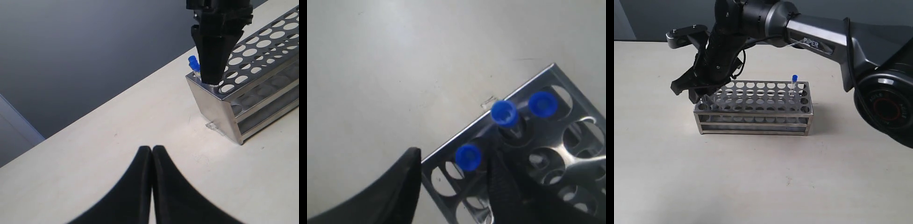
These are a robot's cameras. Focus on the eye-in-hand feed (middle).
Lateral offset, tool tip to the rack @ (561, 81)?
right by 6 centimetres

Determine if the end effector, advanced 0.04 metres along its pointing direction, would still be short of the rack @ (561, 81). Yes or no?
no

